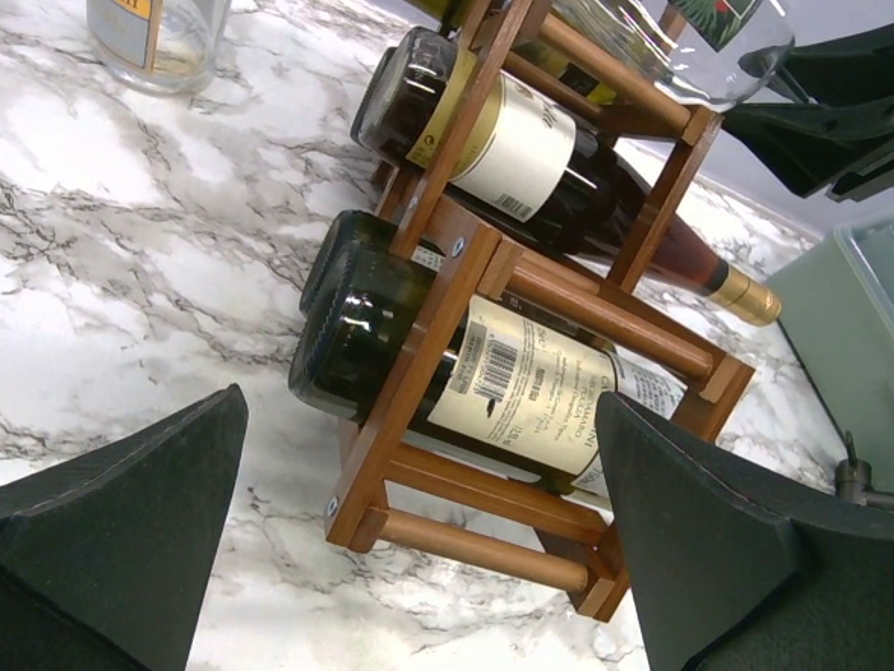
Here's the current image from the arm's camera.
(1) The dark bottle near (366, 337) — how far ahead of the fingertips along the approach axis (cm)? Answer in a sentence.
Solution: The axial distance from the jaws to the dark bottle near (366, 337) is 6.4 cm.
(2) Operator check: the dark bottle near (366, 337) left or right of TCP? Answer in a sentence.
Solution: The dark bottle near (366, 337) is positioned to the gripper's left.
